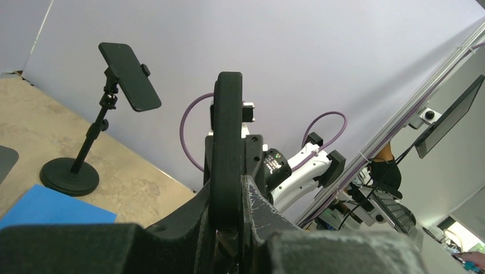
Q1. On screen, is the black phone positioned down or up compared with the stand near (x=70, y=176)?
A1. up

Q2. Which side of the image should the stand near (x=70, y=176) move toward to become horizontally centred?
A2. right

